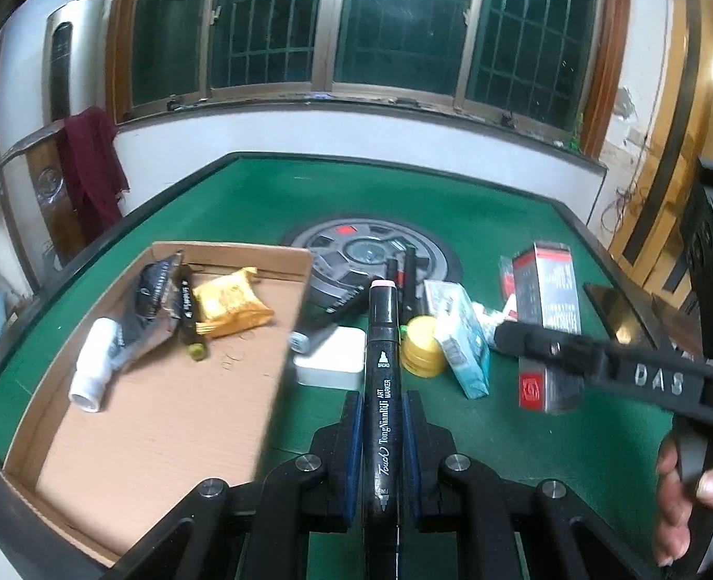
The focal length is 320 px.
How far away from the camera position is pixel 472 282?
0.36m

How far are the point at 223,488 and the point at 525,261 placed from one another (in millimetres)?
179

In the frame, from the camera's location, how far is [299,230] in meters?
0.43

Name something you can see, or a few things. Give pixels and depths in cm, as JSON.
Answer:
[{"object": "table", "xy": [480, 218], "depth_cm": 52.3}, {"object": "tin", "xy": [420, 345], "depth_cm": 23.5}, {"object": "marker", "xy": [381, 426], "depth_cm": 10.0}]

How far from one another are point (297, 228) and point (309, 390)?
0.865 ft

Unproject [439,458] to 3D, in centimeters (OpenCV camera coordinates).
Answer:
(2.2, 4.5, 7.5)

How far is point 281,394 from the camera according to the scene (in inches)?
8.22

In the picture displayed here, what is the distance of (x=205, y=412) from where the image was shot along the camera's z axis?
0.664 ft

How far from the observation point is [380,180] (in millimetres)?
622

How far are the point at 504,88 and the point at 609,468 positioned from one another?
1510mm

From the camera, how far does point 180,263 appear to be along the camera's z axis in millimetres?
289

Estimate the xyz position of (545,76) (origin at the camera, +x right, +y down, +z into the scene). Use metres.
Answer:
(0.847, -1.035, 1.054)

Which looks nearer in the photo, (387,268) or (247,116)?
(387,268)

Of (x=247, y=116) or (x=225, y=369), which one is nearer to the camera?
(x=225, y=369)

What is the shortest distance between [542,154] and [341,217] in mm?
1194

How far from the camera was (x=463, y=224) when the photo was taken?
1.627 feet

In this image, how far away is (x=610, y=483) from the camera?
0.16 m

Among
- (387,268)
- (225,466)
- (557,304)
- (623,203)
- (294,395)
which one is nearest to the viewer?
(557,304)
